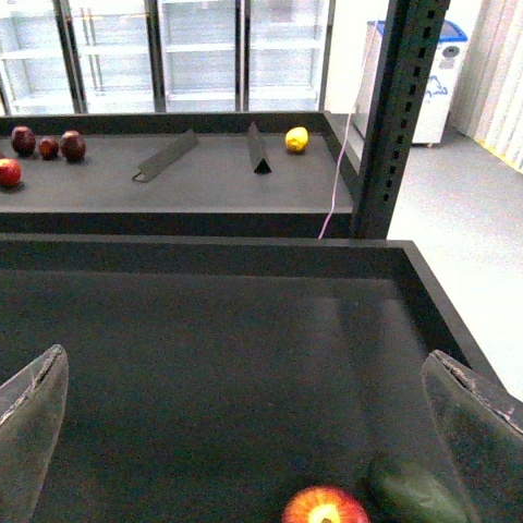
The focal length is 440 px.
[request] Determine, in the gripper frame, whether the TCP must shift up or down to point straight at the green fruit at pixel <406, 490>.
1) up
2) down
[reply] 2
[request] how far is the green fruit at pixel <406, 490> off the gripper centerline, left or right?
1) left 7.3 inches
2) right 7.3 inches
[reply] 2
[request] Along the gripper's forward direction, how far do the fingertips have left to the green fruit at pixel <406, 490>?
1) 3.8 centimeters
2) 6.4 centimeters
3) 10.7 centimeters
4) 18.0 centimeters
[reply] 4
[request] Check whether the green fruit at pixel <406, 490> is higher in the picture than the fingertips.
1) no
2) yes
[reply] 1
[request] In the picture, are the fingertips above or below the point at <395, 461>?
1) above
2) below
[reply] 1
